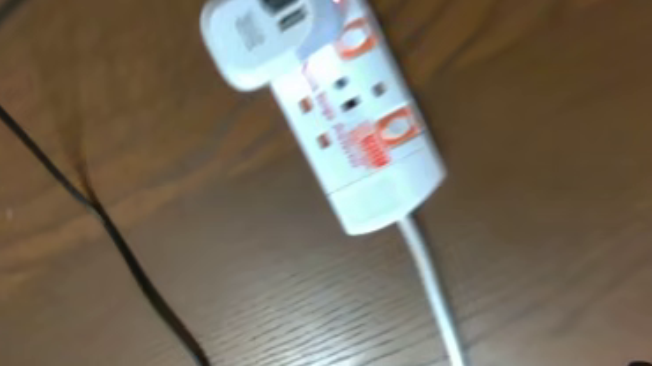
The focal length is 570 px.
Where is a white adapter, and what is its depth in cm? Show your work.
Pixel: (314, 53)
Edges: (242, 88), (376, 22)
Size in the image = √((376 − 242)² + (88 − 22)²) = 149 px
True size ≈ 8.3 cm
Distance = focal length × true size / size in the image = 570 × 8.3 / 149 = 31.8 cm
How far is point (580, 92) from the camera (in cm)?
32.4
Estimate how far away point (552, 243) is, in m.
0.34
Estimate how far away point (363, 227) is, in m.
0.33
